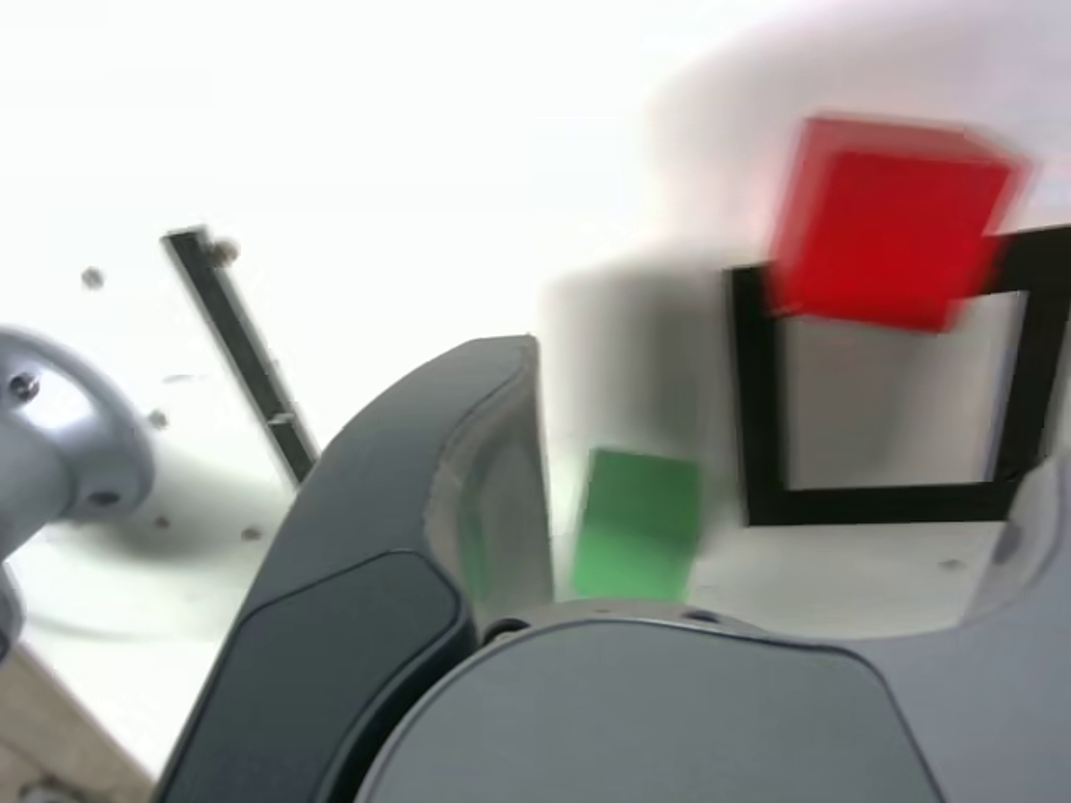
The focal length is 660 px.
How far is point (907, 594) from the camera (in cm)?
25.2
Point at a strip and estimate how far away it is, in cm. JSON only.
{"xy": [243, 352], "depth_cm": 25.4}
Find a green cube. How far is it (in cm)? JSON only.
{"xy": [636, 524], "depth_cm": 21.3}
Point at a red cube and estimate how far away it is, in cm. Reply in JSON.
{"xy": [897, 218], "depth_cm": 14.3}
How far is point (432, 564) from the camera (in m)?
0.072
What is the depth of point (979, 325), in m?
0.189
